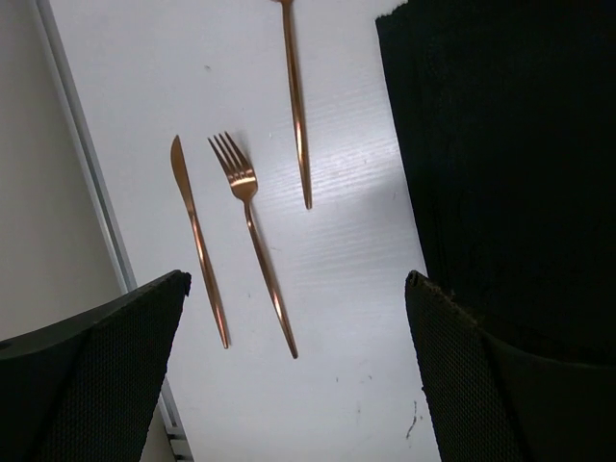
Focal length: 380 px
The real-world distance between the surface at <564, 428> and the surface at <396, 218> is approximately 248 millimeters.
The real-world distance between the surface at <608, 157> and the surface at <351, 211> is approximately 175 millimeters.
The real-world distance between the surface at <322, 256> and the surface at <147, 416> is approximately 227 millimeters.
